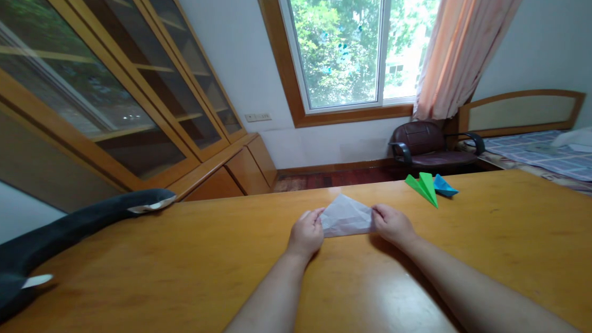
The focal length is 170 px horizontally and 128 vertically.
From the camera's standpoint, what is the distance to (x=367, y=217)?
0.372m

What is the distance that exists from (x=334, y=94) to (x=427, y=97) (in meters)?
3.986

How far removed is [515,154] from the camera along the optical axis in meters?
0.978

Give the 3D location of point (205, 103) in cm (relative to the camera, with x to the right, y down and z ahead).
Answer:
(-58.4, -54.8, 124.6)

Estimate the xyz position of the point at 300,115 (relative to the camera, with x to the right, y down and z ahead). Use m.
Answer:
(0.059, -0.643, 1.629)

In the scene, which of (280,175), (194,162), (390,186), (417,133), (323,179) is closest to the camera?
(390,186)

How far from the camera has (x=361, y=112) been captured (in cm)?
153.7

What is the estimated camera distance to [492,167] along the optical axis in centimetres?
97.3

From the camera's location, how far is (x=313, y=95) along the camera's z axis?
4996mm

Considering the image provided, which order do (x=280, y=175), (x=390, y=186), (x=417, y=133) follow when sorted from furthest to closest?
(x=280, y=175) > (x=417, y=133) > (x=390, y=186)

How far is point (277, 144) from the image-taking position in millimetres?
1891

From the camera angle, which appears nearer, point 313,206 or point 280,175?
point 313,206

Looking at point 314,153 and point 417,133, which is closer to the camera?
point 417,133

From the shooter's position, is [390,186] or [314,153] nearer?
[390,186]

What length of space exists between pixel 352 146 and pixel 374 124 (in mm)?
371

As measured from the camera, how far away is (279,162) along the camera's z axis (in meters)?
2.040

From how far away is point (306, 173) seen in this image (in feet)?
6.597

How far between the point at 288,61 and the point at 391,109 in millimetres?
1025

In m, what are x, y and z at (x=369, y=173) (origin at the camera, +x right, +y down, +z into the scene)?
(0.800, 0.099, 1.706)

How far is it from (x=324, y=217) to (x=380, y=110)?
160.6cm

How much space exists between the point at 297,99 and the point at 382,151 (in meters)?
1.132

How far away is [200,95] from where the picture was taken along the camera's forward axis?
1201 millimetres

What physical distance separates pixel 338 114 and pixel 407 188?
1.320 metres
